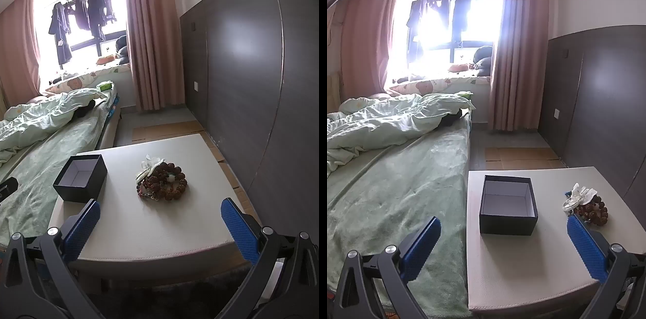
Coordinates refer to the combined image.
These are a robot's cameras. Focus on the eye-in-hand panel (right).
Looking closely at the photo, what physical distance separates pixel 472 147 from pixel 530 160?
0.587m

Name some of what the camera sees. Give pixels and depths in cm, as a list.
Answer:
- bed (382,199): 35.6 cm
- tabletop (555,251): 24.7 cm
- open dark box (508,205): 35.7 cm

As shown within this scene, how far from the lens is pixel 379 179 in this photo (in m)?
0.429

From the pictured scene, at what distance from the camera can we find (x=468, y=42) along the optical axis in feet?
6.720

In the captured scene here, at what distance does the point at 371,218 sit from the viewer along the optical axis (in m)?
0.295

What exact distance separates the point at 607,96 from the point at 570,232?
1.027 m

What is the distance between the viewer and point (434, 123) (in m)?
0.746

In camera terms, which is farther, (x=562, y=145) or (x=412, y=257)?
(x=562, y=145)

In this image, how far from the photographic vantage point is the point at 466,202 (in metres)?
0.396

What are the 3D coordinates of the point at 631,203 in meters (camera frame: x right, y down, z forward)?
(0.755, 0.223, 0.546)

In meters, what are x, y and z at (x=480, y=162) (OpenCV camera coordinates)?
(-0.051, 0.022, 1.363)

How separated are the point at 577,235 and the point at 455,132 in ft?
2.405

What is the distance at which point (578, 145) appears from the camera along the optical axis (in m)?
1.091

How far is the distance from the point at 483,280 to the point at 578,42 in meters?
1.545

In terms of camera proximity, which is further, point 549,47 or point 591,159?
point 549,47

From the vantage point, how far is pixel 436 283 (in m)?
0.199

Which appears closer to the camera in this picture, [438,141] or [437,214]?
[437,214]

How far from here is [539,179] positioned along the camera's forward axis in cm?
44.3
